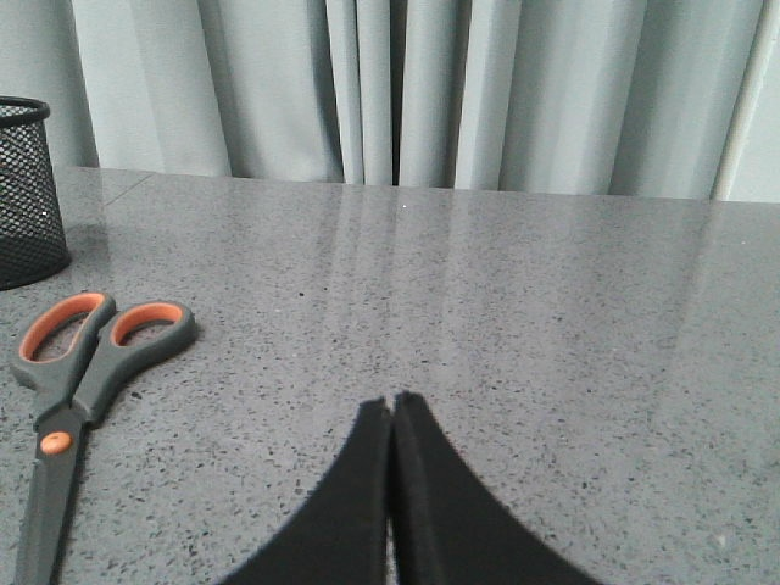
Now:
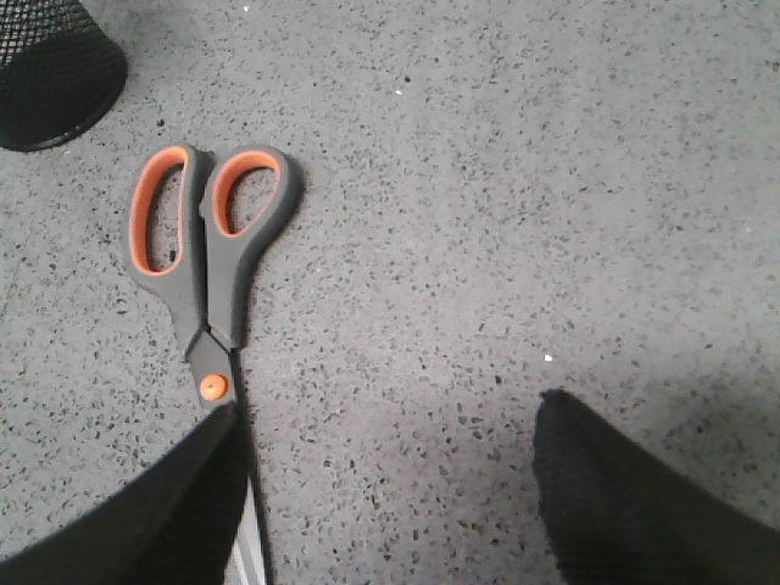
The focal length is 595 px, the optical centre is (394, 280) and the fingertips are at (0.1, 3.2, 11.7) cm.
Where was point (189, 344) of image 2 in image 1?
[46, 411]
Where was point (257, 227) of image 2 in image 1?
[147, 343]
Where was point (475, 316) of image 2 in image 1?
[326, 423]
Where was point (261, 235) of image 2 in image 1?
[148, 350]
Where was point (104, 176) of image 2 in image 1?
[15, 313]
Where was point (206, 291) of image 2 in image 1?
[81, 378]
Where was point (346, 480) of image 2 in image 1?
[167, 532]
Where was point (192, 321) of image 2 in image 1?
[59, 394]
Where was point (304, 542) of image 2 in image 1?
[99, 582]
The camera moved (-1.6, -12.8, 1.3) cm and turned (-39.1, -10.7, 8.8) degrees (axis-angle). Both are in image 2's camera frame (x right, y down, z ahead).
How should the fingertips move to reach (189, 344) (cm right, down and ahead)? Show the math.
Match in image 1: (46, 411)
Lens distortion: small
Without the rotation = (46, 411) rotated by (39.1, 10.7, -8.8) degrees = (160, 34)
Parallax in y = 34 - 344 = -310 px
Pixels from centre = 34 - 280 = -246 px
Depth = (focal length * move down - pixels from centre * move ahead) / parallax = (595 * (-12.8) - (-246) * 1.3) / (-310) = (-7616 - (-319.8)) / (-310) = -7296.2 / (-310) = 23.5 cm
Right of the camera = (x - centre x) * depth / focal length = (189 - 394) * 23.5 / 595 = -8.1 cm
Down from the camera = (y - centre y) * depth / focal length = (344 - 280) * 23.5 / 595 = 2.5 cm
Offset = (right, down, depth) - fingertips = (-8.1, 2.5, 23.5) - (0.1, 3.2, 11.7) = (-8.2, -0.7, 11.8) cm
Between the fingers? no
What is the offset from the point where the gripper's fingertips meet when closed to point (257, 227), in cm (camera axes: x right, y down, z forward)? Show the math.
Match in image 1: (147, 343)
Lens distortion: small
Without the rotation = (147, 343) rotated by (39.1, 10.7, -8.8) degrees = (224, -60)
Parallax in y = -60 - 227 = -287 px
Pixels from centre = -60 - 280 = -340 px
Depth = (focal length * move down - pixels from centre * move ahead) / parallax = (595 * (-12.8) - (-340) * 1.3) / (-287) = (-7616 - (-442)) / (-287) = -7174 / (-287) = 25.0 cm
Right of the camera = (x - centre x) * depth / focal length = (257 - 394) * 25.0 / 595 = -5.8 cm
Down from the camera = (y - centre y) * depth / focal length = (227 - 280) * 25.0 / 595 = -2.2 cm
Offset = (right, down, depth) - fingertips = (-5.8, -2.2, 25.0) - (0.1, 3.2, 11.7) = (-5.9, -5.4, 13.3) cm
Between the fingers? no
